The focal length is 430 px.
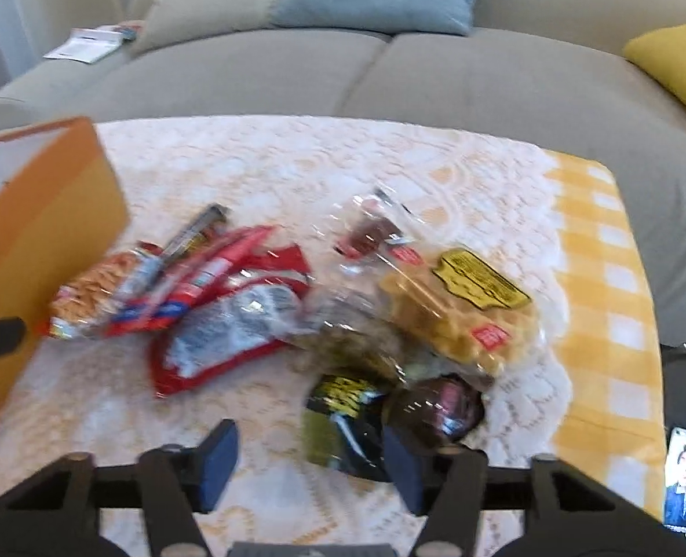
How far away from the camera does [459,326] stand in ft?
0.669

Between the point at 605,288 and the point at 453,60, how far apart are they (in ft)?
1.612

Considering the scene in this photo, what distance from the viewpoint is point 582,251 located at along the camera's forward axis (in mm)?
305

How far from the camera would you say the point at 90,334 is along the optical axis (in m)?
0.229

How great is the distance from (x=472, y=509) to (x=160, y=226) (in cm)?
35.8

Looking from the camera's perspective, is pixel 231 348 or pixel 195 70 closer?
pixel 231 348

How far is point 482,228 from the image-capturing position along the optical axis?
0.327m

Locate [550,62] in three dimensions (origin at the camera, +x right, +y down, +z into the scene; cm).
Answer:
(36.3, -38.4, 62.8)

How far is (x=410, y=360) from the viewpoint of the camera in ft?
0.702

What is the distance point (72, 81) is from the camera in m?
0.847

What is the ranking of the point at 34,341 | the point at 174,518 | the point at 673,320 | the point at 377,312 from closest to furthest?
the point at 174,518 → the point at 377,312 → the point at 34,341 → the point at 673,320

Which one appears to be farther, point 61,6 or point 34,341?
point 61,6

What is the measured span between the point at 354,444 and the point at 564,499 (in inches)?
4.81

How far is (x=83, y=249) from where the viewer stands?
0.309 metres

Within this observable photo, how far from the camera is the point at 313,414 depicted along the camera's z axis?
0.623 ft

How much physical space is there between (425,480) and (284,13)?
98.5cm

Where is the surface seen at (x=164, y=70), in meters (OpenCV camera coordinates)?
(-0.350, -0.433, 0.756)
